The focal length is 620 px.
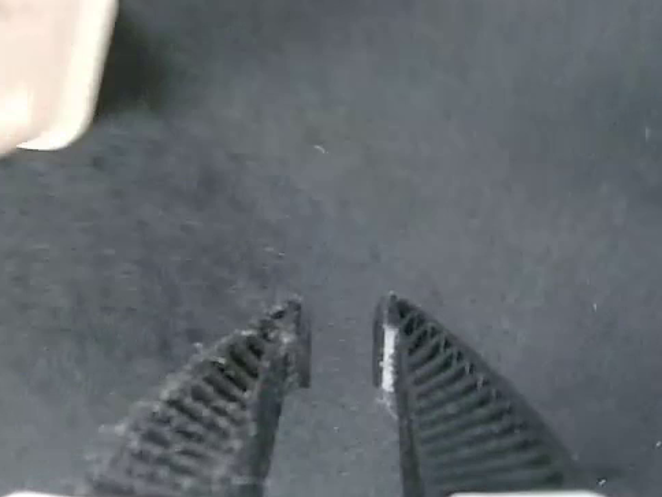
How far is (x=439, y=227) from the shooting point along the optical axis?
9.10 inches

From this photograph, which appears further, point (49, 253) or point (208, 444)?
point (49, 253)

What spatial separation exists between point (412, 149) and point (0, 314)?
16.9 cm

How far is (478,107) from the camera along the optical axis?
0.217 metres

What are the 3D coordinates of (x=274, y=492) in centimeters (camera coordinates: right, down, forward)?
(-2.4, 10.4, 26.9)

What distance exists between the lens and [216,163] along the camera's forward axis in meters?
0.224

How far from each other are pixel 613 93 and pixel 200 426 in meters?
0.188

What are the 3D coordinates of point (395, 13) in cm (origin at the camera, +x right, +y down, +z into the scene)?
(2.2, -7.9, 20.8)

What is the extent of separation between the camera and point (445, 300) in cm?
24.0

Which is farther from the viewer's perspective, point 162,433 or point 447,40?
point 447,40

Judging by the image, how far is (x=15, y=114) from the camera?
17.1 centimetres

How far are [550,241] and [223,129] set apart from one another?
128 millimetres

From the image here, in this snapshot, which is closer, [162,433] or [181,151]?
[162,433]

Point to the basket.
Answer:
[0, 37]

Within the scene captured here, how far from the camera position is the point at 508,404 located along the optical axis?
0.095m

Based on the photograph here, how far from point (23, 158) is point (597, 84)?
0.670ft

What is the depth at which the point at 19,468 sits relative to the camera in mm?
267

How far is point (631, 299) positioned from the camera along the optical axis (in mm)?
241
